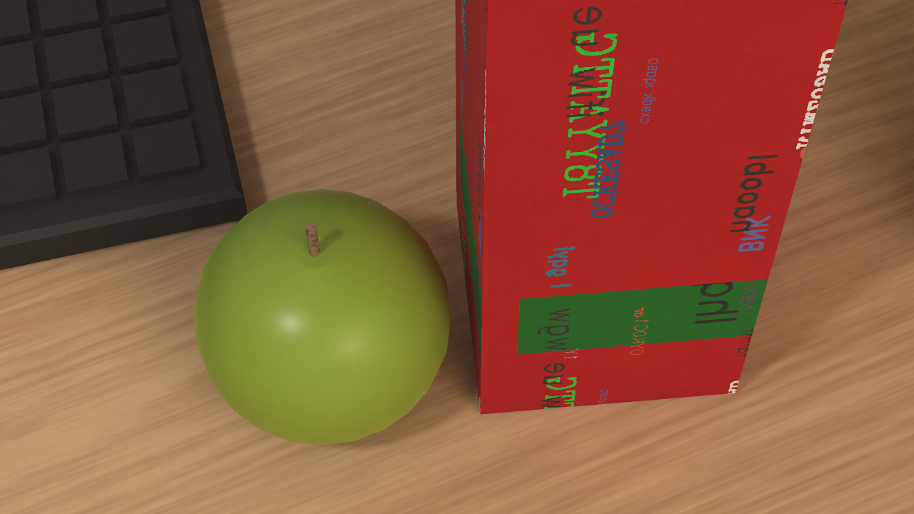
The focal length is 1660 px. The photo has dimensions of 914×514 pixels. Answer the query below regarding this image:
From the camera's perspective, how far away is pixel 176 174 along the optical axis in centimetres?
43.9

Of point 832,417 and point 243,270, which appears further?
point 832,417

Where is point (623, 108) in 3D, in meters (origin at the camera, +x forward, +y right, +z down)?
(0.316, 0.032, -0.028)

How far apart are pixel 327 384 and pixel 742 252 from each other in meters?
0.096

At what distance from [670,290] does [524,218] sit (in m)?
0.048

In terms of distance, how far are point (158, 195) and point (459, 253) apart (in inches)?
3.18

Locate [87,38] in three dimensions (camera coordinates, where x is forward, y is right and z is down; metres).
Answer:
(0.462, -0.103, -0.061)

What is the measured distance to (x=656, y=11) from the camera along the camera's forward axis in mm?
294

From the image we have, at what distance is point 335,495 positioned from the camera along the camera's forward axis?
0.404 metres

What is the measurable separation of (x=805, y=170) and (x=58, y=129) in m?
0.203

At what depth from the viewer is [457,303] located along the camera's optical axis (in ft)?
1.424

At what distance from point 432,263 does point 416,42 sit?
11.2cm

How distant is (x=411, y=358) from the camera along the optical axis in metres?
0.379

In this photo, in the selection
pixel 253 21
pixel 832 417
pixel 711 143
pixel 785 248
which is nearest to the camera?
pixel 711 143

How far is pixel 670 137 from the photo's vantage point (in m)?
0.325

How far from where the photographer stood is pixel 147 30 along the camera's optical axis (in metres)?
0.463

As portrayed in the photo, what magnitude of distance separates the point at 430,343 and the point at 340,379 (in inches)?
0.97

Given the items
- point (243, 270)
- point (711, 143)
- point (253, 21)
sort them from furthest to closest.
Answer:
1. point (253, 21)
2. point (243, 270)
3. point (711, 143)

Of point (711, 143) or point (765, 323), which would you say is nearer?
point (711, 143)

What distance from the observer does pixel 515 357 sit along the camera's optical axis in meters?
0.393

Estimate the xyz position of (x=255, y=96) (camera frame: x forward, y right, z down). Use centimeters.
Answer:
(47.2, -5.7, -4.6)

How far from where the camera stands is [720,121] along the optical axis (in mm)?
322
